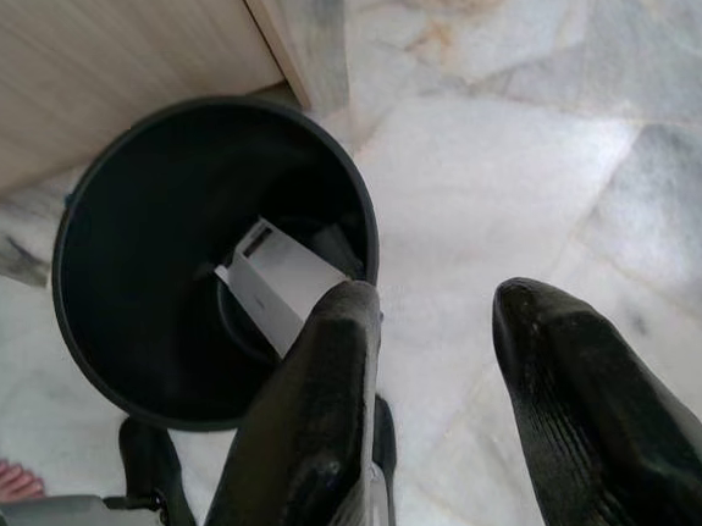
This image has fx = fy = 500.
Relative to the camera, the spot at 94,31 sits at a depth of 47.0 cm.
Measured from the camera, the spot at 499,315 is 9.3 cm away.
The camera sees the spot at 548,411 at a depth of 7.1 cm.
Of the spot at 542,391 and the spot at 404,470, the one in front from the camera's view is the spot at 542,391.
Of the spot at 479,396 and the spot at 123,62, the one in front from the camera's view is the spot at 123,62.
